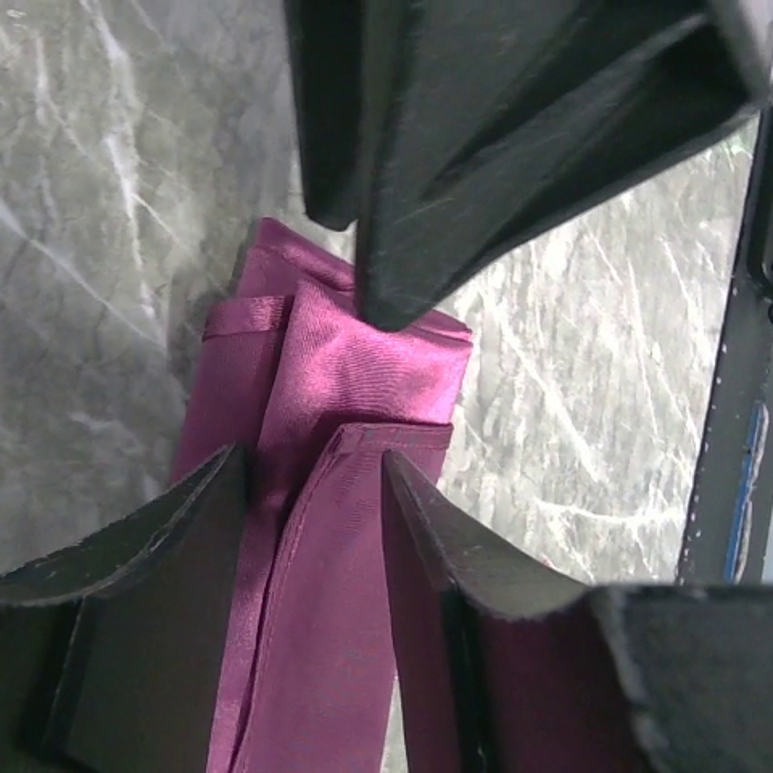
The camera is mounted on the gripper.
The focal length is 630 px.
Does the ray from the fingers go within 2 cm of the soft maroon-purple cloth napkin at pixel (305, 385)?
yes

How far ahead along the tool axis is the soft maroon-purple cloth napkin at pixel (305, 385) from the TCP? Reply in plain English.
Ignoring sideways offset, the soft maroon-purple cloth napkin at pixel (305, 385) is ahead of the fingertips along the gripper's axis by 0.7 in.

